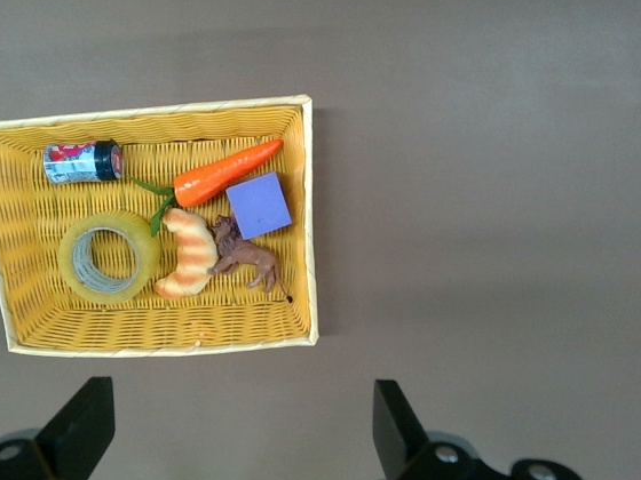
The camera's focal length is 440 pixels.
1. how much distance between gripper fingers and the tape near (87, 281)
43.9 centimetres
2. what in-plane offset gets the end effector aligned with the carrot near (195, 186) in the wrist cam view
Left: 8.3 centimetres, up: 6.7 centimetres
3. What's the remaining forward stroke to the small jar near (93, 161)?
35.8 centimetres
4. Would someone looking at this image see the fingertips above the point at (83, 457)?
Yes
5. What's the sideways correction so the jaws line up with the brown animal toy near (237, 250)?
Left: 3.5 centimetres
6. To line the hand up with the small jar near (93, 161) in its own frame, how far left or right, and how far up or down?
Left: 19.7 centimetres, up: 9.7 centimetres
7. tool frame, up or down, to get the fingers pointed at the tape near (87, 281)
Down
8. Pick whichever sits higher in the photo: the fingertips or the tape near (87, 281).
The tape near (87, 281)
